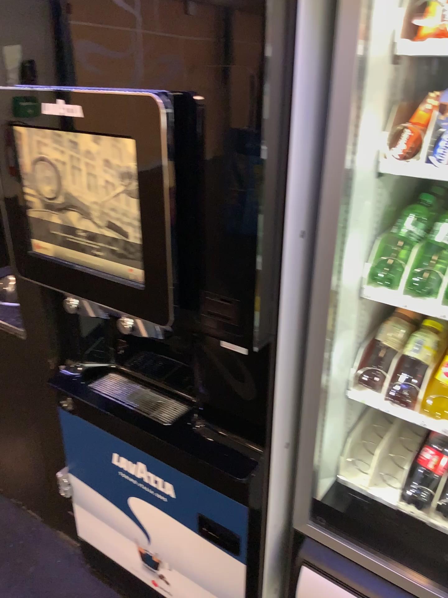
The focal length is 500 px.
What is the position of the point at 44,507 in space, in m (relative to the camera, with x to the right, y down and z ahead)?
(-0.66, 0.79, 1.83)

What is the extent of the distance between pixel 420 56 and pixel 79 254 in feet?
2.40

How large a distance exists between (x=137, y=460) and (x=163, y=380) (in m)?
0.29

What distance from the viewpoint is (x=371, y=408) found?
1.29 m

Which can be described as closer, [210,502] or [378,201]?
[378,201]

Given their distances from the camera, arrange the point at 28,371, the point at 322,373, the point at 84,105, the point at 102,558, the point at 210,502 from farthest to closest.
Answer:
the point at 102,558, the point at 28,371, the point at 210,502, the point at 322,373, the point at 84,105

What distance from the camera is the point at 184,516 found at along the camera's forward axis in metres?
1.26

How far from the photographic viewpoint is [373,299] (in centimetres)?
109

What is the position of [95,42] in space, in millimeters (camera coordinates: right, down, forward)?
(-227, -445, 885)

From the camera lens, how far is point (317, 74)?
83cm

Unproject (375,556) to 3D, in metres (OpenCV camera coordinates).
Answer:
(0.34, 0.59, 1.12)

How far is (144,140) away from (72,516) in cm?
147

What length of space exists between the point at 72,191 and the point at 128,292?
23cm

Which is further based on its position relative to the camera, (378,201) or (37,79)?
(378,201)

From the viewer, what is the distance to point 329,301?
1034 millimetres

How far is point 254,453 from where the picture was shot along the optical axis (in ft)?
3.66

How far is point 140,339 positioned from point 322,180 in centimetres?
54

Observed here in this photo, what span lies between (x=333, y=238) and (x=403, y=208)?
257 millimetres

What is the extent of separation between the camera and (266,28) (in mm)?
724

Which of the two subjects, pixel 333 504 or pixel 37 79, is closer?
pixel 37 79

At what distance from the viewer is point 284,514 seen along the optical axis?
1211 millimetres

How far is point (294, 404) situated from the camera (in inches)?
43.7

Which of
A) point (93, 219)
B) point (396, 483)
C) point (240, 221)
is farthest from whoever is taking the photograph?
point (396, 483)
